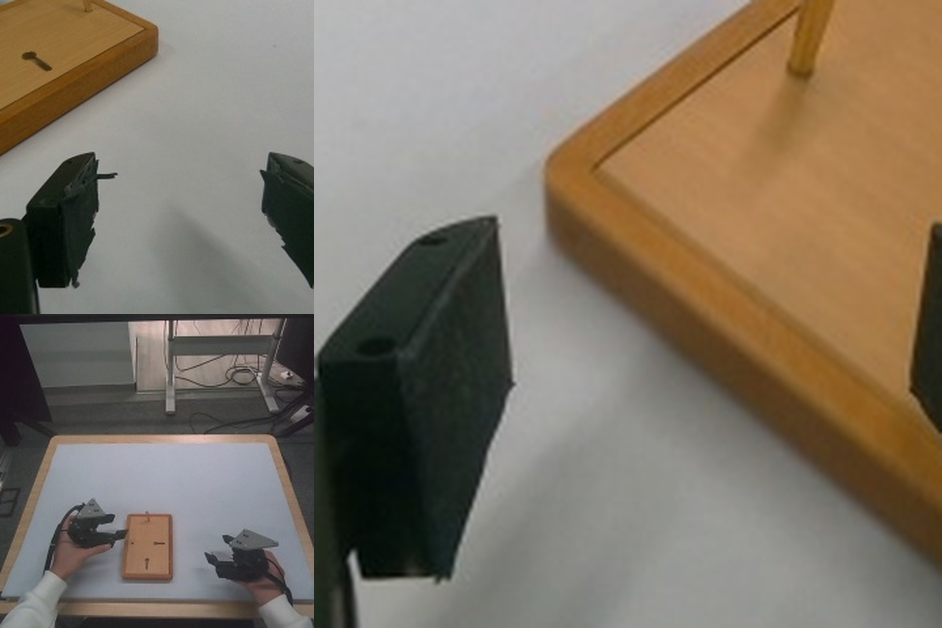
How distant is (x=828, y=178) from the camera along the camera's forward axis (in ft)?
0.464

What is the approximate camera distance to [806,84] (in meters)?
0.154

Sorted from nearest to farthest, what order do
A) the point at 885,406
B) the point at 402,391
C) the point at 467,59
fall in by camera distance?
the point at 402,391, the point at 885,406, the point at 467,59

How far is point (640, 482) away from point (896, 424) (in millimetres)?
44

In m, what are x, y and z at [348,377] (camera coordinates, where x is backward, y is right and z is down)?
(-0.074, -0.026, 0.006)

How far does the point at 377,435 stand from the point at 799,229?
0.277 feet

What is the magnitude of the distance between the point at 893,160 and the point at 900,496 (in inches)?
2.45

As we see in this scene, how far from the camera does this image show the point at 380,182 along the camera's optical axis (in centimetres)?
16.5

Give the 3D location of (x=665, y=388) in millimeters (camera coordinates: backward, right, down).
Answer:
(-144, 7, 14)

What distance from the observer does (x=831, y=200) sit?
5.47 inches

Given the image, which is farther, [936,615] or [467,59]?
[467,59]

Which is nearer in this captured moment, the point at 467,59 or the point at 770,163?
the point at 770,163

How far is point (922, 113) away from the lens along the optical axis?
0.151m

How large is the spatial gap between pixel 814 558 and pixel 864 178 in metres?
0.068

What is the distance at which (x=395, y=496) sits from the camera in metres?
0.078

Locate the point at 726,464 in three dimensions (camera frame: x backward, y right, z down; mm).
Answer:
(-137, 18, 26)

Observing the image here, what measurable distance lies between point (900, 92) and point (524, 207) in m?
0.080

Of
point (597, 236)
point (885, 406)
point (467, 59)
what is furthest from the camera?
point (467, 59)

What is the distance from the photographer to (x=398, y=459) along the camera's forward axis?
0.252 feet

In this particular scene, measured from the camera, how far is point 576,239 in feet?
0.487

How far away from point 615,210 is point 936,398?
0.210ft

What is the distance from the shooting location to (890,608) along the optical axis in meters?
0.126

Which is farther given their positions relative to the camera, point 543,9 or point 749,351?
point 543,9
